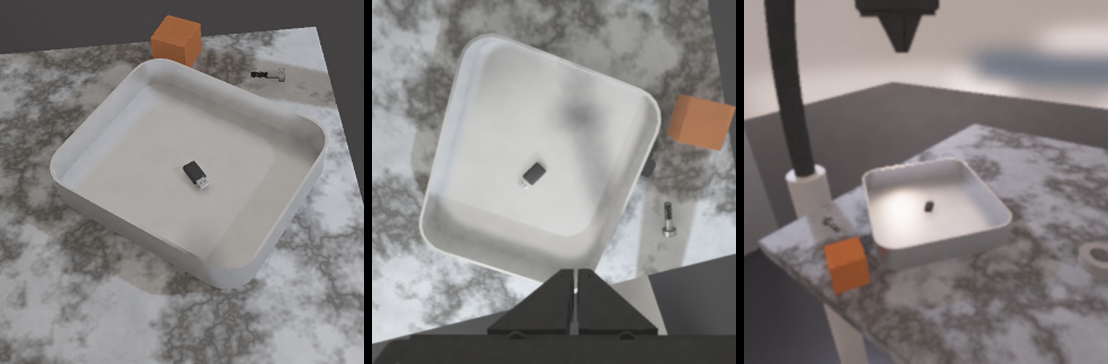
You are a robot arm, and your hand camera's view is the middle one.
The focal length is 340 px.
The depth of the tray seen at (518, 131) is 43.9 cm.
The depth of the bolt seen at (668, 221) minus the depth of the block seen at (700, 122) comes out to 7.7 cm.
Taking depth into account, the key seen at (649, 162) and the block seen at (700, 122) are 8.7 cm apart.
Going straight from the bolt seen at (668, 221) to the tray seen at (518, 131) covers 23.0 cm.
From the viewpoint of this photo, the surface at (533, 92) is 42.3 cm away.
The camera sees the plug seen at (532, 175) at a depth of 44.4 cm.
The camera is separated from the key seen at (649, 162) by 43.7 cm.
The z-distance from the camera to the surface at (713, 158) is 43.3 cm.
